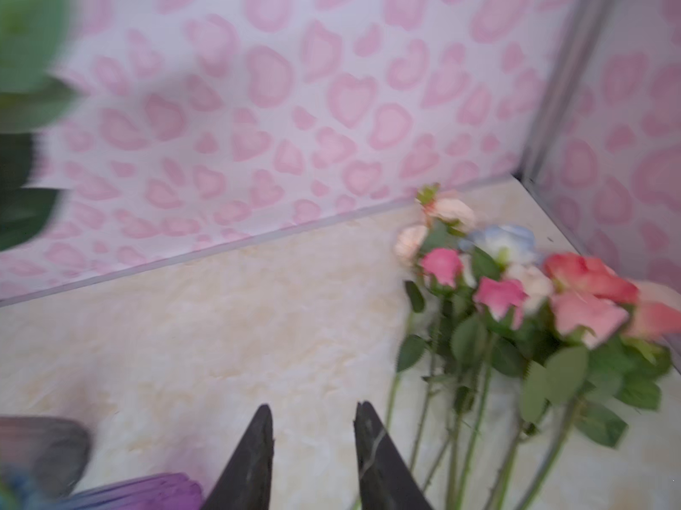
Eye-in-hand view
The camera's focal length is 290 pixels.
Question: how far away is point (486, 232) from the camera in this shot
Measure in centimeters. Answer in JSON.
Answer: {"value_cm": 41.6}

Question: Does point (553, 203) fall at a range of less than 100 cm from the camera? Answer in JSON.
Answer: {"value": true}

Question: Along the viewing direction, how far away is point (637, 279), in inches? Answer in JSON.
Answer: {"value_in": 17.0}

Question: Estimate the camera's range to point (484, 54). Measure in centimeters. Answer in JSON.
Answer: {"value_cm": 41.3}

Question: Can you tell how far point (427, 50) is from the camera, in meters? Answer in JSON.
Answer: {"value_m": 0.395}

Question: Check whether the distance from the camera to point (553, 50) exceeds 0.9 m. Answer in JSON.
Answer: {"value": false}

